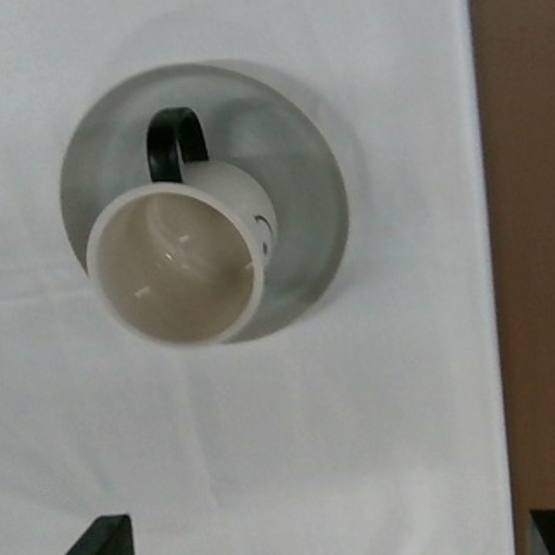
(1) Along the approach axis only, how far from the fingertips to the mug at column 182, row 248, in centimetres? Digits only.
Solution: 29.0
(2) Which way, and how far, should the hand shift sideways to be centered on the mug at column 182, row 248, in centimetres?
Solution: left by 11.5
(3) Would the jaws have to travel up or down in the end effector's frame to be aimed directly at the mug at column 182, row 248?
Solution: up
